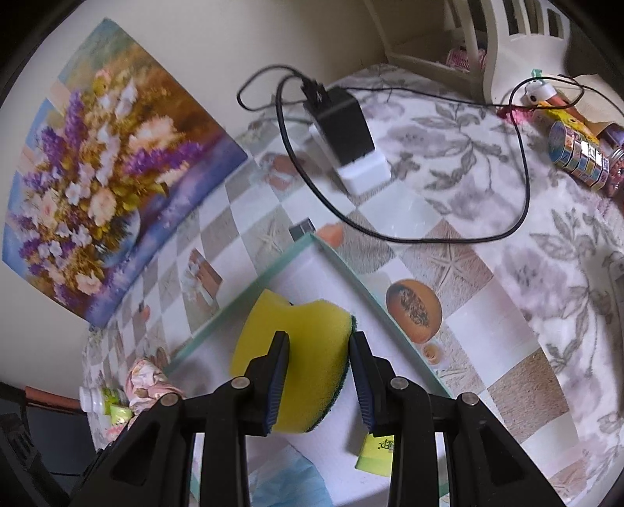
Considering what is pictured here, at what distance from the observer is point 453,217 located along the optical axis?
0.182m

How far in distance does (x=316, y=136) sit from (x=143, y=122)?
0.865 ft

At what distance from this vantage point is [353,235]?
0.219 metres

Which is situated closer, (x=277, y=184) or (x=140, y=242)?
(x=277, y=184)

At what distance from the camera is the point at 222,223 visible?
11.90 inches

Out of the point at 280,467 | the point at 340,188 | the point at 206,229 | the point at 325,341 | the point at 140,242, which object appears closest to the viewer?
the point at 325,341

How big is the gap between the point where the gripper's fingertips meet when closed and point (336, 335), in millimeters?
18

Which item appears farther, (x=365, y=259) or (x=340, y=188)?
(x=340, y=188)

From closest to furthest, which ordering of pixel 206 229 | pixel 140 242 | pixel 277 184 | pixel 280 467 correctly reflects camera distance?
pixel 280 467 → pixel 277 184 → pixel 206 229 → pixel 140 242

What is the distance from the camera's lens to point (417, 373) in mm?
154

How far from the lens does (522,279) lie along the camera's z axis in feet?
0.459

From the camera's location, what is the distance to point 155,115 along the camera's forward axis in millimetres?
231

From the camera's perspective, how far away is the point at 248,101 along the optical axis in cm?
33.7

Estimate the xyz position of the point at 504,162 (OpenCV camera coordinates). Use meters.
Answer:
(0.194, -0.116, 0.171)

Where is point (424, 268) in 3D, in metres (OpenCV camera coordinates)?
(0.088, -0.005, 0.182)

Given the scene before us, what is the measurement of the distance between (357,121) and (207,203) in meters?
0.275

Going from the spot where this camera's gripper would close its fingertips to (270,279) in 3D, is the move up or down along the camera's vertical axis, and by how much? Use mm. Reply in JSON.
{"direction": "up", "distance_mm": 32}

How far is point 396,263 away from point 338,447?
0.162 meters

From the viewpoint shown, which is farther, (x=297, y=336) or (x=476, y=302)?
(x=476, y=302)

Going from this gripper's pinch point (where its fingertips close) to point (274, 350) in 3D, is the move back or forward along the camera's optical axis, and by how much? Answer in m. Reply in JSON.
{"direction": "back", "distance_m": 0.033}

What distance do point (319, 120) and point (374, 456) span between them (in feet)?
0.818

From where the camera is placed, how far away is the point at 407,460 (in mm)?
42

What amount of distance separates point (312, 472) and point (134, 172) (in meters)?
0.453

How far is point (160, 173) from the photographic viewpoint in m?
0.296

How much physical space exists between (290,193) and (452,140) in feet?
0.651

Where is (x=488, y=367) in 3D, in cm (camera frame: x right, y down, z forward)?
(12.8, 6.9, 13.5)

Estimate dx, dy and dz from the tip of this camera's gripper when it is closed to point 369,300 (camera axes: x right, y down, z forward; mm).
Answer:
(39, -17, 50)
